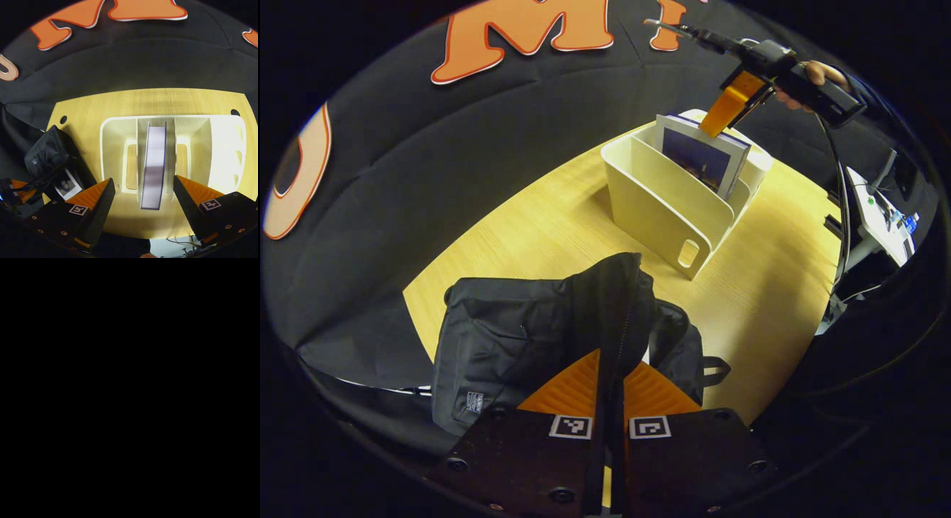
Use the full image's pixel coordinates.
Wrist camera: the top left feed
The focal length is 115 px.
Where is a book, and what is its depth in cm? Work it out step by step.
Pixel: (153, 165)
Edges: (144, 164), (165, 166)
Apparent span = √((165 − 144)² + (166 − 164)²) = 21 px
True span ≈ 3.1 cm
Distance = focal length × true span ÷ apparent span = 115 × 3.1 ÷ 21 = 17.0 cm
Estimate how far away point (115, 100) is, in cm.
51.1
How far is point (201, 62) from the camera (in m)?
0.247
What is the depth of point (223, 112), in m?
0.399
